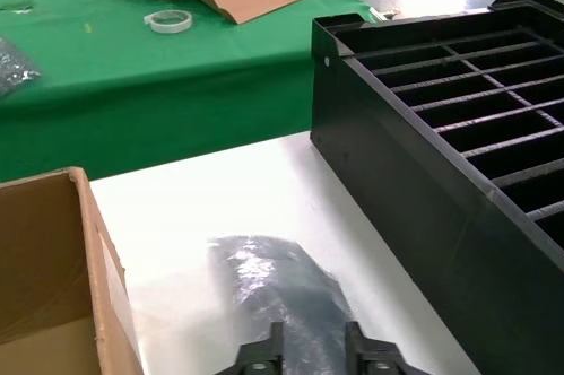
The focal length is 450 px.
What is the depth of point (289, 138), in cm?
59.2
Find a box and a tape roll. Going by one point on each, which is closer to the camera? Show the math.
Box: at (42, 369), depth ≈ 34.2 cm
Tape roll: at (161, 24), depth ≈ 89.5 cm
Compare the depths: 34.2 < 89.5
Closer to the camera: box
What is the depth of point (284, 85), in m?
0.872
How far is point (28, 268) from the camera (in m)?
0.321
